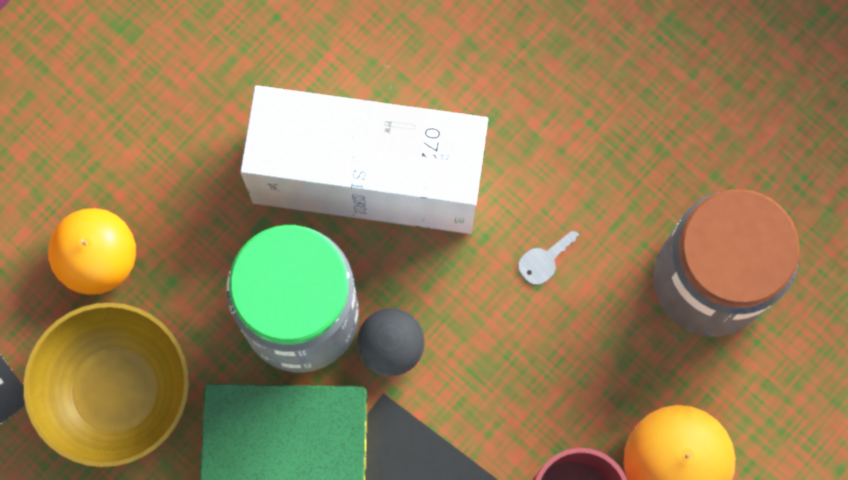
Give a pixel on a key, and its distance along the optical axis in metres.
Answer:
(543, 261), 1.333 metres

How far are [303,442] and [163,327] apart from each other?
0.127 m

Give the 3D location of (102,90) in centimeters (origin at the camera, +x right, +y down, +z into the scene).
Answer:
(-24.0, -11.1, 136.0)

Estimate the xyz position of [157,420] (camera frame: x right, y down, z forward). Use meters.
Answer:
(-0.190, 0.129, 1.300)

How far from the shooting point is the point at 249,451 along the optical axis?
4.200ft

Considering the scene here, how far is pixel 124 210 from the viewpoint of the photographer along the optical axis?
1.342 metres

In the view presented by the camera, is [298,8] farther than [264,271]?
Yes

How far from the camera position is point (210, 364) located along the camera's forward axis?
1320mm

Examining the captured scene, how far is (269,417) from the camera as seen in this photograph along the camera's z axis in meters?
1.285

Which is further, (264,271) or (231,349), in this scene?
(231,349)

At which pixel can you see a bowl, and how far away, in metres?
[106,384], 1.313 metres

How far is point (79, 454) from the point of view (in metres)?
1.276

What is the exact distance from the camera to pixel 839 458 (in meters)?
1.308

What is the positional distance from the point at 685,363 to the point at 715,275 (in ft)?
0.433

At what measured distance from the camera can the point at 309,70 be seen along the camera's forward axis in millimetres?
1364

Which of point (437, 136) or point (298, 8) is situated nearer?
point (437, 136)

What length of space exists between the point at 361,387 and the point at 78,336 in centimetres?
20.7

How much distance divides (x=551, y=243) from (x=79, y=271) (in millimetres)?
341

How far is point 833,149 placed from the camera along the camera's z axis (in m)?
1.354
